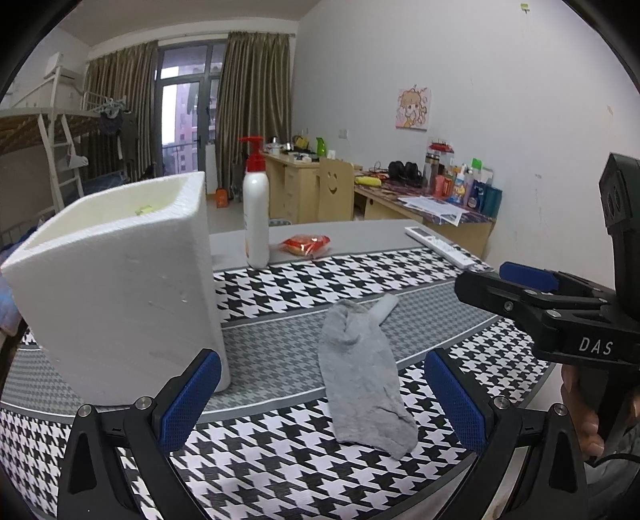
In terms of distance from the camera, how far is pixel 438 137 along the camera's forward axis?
1076mm

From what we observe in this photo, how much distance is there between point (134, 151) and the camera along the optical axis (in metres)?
2.179

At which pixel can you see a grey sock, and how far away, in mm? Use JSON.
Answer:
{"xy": [360, 372], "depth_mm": 201}

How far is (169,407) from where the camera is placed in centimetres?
6.1

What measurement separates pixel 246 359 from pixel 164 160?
3708 millimetres

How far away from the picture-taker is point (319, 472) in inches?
5.14

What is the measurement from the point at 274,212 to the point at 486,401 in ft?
8.445

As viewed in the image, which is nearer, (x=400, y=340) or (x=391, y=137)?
(x=400, y=340)

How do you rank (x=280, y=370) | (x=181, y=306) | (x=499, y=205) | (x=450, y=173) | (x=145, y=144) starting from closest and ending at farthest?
(x=181, y=306), (x=280, y=370), (x=499, y=205), (x=450, y=173), (x=145, y=144)

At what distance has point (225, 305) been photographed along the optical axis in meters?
0.273

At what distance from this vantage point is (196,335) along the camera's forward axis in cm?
13.8

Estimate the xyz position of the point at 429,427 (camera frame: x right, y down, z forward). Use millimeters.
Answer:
(88, 122, 161)

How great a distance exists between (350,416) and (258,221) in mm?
254

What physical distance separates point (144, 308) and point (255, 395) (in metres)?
0.115

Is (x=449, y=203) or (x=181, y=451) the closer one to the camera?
(x=181, y=451)

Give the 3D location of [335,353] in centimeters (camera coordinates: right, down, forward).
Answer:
(1.3, 6.9, 22.1)

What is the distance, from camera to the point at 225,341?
0.227 meters

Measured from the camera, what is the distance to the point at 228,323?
249mm

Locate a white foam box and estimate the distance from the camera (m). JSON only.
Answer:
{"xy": [116, 280], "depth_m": 0.096}
